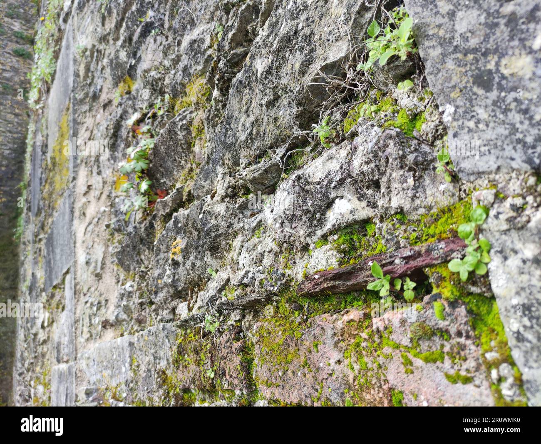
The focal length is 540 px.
Looking through the camera, the green leafy seedling at pixel [473, 247] is about 607 mm away.
The surface at [181, 367] is more remote from the camera than the surface at [520, 175] by 362 mm.
distance from the green leafy seedling at pixel [473, 247] to the small green plant at pixel [141, 162] is roughly 775 mm
The range offset of the small green plant at pixel [141, 162] beyond the surface at [280, 327] is 391 mm.
